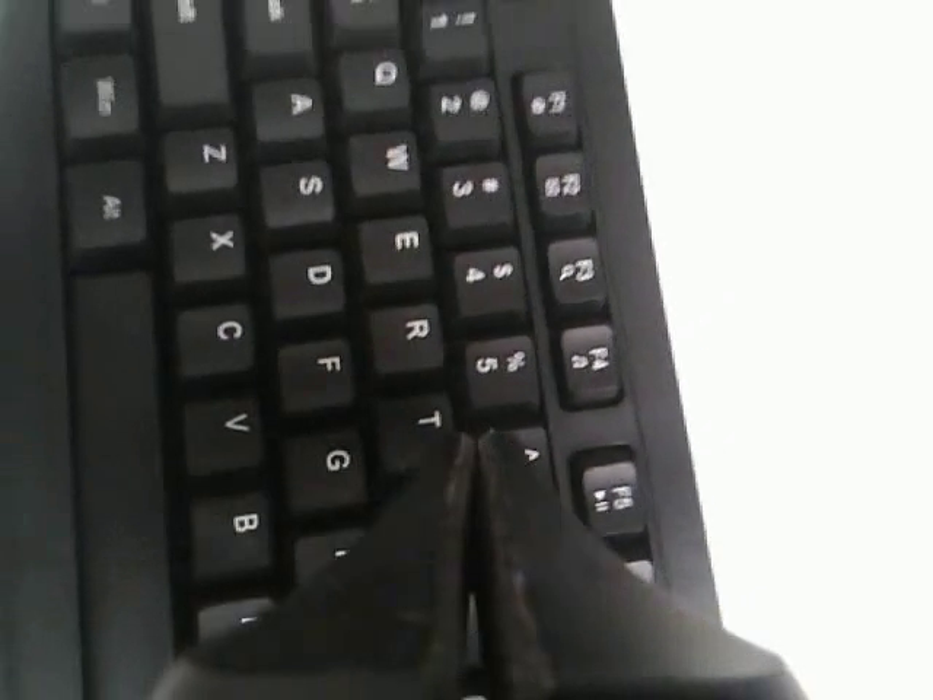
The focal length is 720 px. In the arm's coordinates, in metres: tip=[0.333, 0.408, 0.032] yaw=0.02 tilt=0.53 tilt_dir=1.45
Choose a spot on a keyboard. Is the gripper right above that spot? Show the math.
Keyboard: at (344, 232)
Going straight down, the gripper lands at: (459, 508)
Gap right in the image ≈ -0.025 m
Gap up in the image ≈ 0.058 m
Image right, in the arm's axes = (cos(yaw), sin(yaw)) = (cos(0.02), sin(0.02)) = (1.000, 0.020)
Image up, in the arm's axes = (-sin(yaw), cos(yaw)) = (-0.020, 1.000)
Move = gap right * image right + gap up * image up = -0.025 * (1.000, 0.020) + 0.058 * (-0.020, 1.000) = (-0.026, 0.058) m
Goal = tip + move = (0.333, 0.408) + (-0.026, 0.058) = (0.307, 0.466) m
Distance to move = sqrt((-0.026)^2 + 0.058^2) = 0.064 m
Lined up (within 0.02 m)? 0.064 >= 0.02, so no
